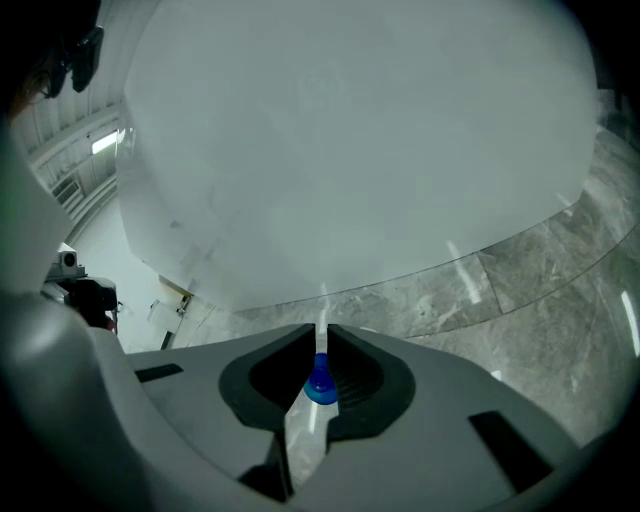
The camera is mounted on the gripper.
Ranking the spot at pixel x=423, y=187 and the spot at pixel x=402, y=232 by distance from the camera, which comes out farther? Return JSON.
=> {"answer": "spot at pixel x=402, y=232"}
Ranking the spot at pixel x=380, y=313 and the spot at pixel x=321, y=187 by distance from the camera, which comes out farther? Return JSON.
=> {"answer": "spot at pixel x=380, y=313"}
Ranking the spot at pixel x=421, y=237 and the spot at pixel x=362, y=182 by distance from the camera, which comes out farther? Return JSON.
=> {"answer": "spot at pixel x=421, y=237"}
